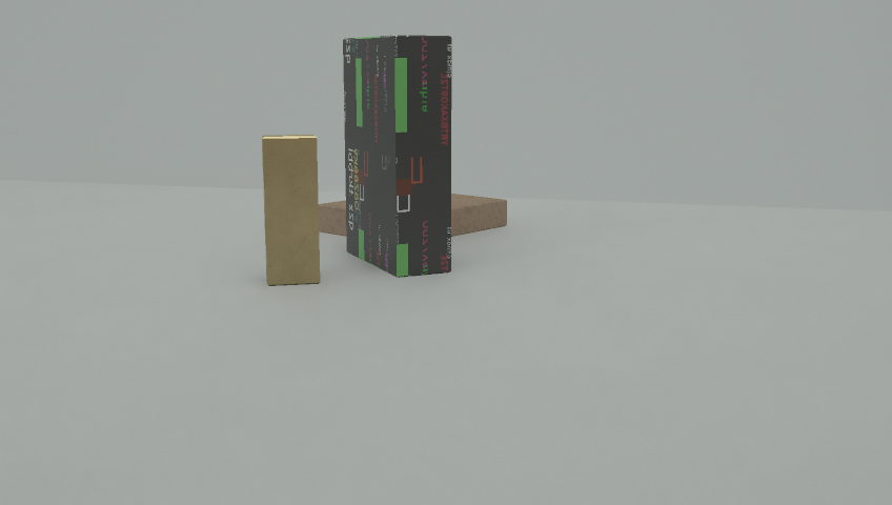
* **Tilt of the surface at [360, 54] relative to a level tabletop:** 90°
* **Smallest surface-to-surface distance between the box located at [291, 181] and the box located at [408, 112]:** 3.7 cm
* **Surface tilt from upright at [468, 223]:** 0°
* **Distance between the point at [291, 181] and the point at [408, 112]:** 6.7 cm
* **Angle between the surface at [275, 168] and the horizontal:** 90°
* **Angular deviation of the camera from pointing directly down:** 79°
